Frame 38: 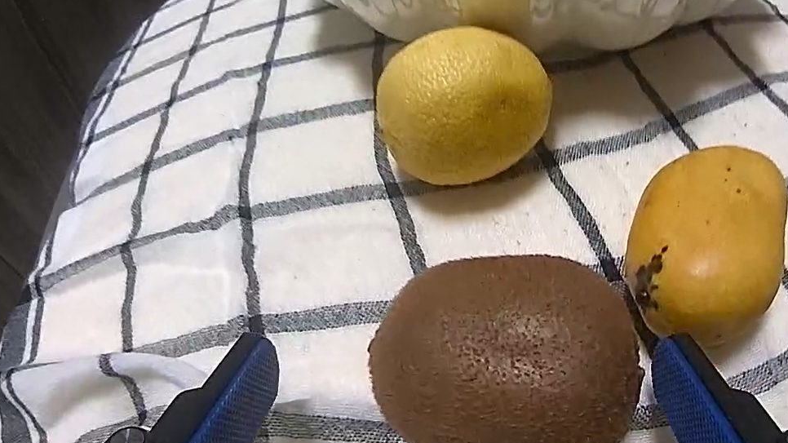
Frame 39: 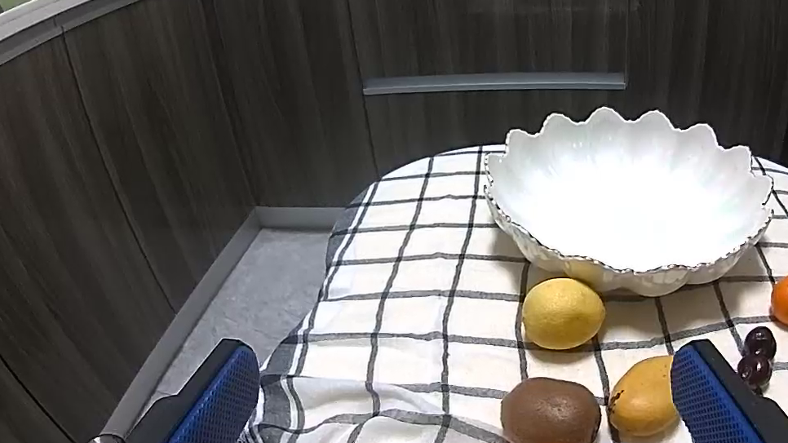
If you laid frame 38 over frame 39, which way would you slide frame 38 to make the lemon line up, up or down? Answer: down
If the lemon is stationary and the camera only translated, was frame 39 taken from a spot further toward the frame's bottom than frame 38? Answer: no
